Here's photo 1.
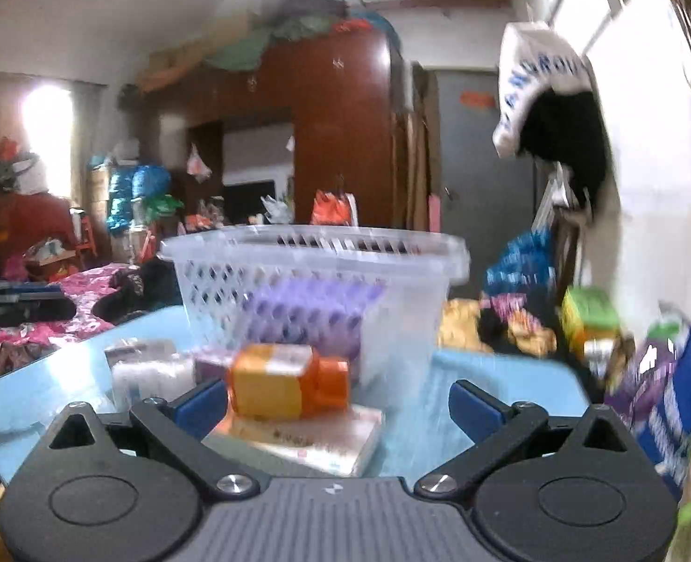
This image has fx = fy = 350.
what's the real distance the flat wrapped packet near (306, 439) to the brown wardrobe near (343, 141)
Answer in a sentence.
The brown wardrobe near (343, 141) lies at a distance from the flat wrapped packet near (306, 439) of about 2.49 m.
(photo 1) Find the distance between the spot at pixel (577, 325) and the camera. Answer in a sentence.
The camera's distance to the spot at pixel (577, 325) comes out to 0.92 m.
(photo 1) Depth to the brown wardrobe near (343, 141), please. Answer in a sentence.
Looking through the camera, the brown wardrobe near (343, 141) is about 2.42 m away.
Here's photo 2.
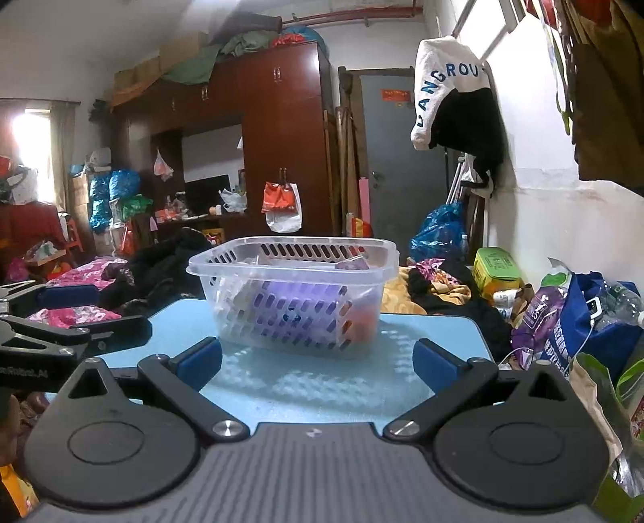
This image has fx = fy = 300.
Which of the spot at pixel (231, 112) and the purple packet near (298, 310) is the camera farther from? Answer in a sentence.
Of the spot at pixel (231, 112) and the purple packet near (298, 310), the one farther from the camera is the spot at pixel (231, 112).
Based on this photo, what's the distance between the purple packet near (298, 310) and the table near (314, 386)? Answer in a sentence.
The direct distance between the purple packet near (298, 310) and the table near (314, 386) works out to 0.10 m.
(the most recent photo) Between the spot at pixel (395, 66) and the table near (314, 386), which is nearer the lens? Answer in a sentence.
Of the table near (314, 386) and the spot at pixel (395, 66), nearest the camera position is the table near (314, 386).
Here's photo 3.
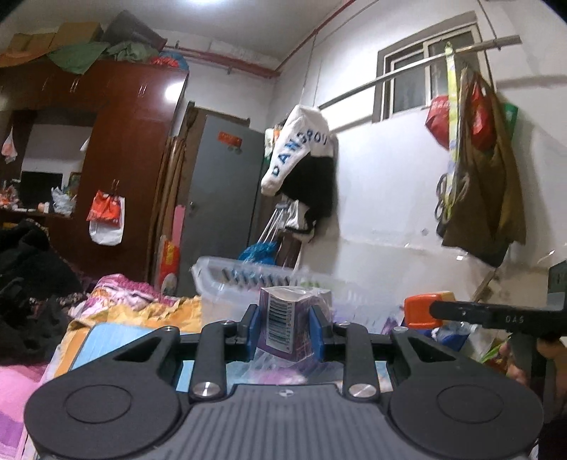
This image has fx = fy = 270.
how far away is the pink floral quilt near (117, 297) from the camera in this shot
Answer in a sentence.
From the viewpoint of this photo, the pink floral quilt near (117, 297) is 0.98 m away.
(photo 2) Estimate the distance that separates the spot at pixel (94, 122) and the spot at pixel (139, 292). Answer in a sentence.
The spot at pixel (94, 122) and the spot at pixel (139, 292) are 3.39 m apart.
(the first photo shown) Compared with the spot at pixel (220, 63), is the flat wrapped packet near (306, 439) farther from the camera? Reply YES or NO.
NO
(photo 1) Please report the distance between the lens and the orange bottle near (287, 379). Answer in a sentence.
The scene depth at the orange bottle near (287, 379) is 0.20 m.
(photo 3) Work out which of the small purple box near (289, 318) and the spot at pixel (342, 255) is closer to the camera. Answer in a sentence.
Looking at the small purple box near (289, 318) and the spot at pixel (342, 255), what sits nearer the lens is the small purple box near (289, 318).
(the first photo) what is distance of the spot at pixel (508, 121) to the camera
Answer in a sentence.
The estimated depth of the spot at pixel (508, 121) from the camera is 1.03 m.
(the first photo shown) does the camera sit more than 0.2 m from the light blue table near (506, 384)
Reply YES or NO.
YES
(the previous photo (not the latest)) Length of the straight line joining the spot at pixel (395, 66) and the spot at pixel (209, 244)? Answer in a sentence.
As the crow flies, the spot at pixel (395, 66) to the spot at pixel (209, 244) is 2.53 m.
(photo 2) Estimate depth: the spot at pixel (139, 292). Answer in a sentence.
The spot at pixel (139, 292) has a depth from the camera of 1.18 m.
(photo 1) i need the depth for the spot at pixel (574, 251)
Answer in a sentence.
From where the picture was taken, the spot at pixel (574, 251) is about 1.33 m away.
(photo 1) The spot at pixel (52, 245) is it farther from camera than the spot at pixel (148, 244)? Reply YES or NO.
NO
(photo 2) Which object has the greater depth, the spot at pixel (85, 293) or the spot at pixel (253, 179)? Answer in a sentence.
Of the spot at pixel (85, 293) and the spot at pixel (253, 179), the one sitting further away is the spot at pixel (253, 179).
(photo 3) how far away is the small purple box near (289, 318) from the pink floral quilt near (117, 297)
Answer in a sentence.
The distance of the pink floral quilt near (117, 297) from the small purple box near (289, 318) is about 1.12 m.
